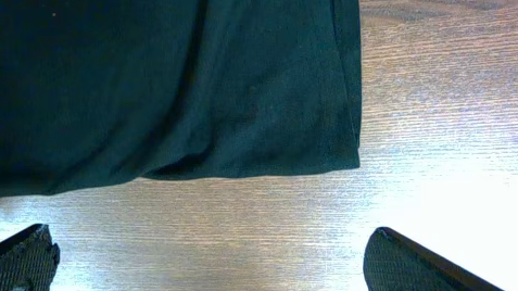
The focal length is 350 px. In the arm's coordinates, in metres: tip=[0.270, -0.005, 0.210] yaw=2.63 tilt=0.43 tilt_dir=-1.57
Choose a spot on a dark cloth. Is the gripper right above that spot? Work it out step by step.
Dark cloth: at (100, 52)
Going straight down, the gripper lands at: (265, 141)
Gap right in the image ≈ -0.155 m
Gap up in the image ≈ 0.079 m
Image right, in the arm's axes = (cos(yaw), sin(yaw)) = (cos(2.63), sin(2.63)) = (-0.872, 0.490)
Image up, in the arm's axes = (-sin(yaw), cos(yaw)) = (-0.490, -0.872)
Move = gap right × image right + gap up × image up = -0.155 × (-0.872, 0.490) + 0.079 × (-0.490, -0.872) = (0.096, -0.145) m
New position = tip + move = (0.270, -0.005) + (0.096, -0.145) = (0.366, -0.150) m
Length of the move = √(0.096² + (-0.145)²) = 0.174 m
Lined up (within 0.02 m)? 0.174 ≥ 0.02, so no
